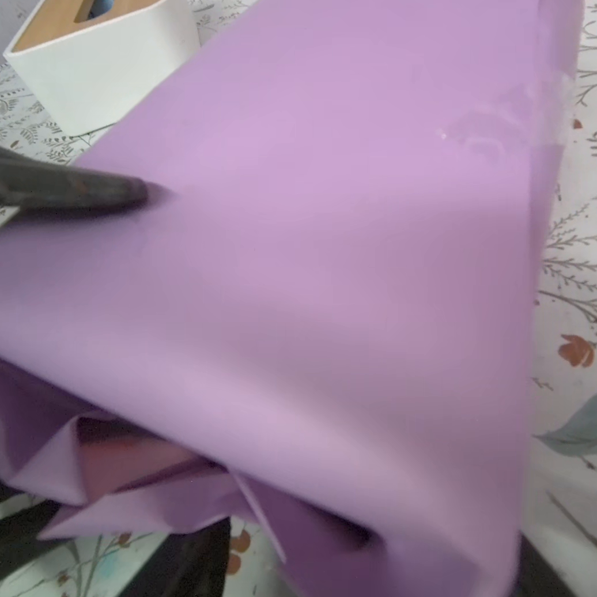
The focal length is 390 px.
remaining gripper advance to the white tissue box at pixel (91, 57)?
[A] 36.7 centimeters
[B] 25.4 centimeters
[B] 25.4 centimeters
Alignment to the white tissue box at pixel (91, 57), two components please: lateral and vertical.
[A] 18.5 centimeters to the left, then 10.4 centimeters down
[B] 18.5 centimeters to the right, then 10.4 centimeters down
[C] 18.5 centimeters to the left, then 10.4 centimeters up
[D] 18.5 centimeters to the right, then 10.4 centimeters up
[C] 18.5 centimeters to the left, then 10.4 centimeters up
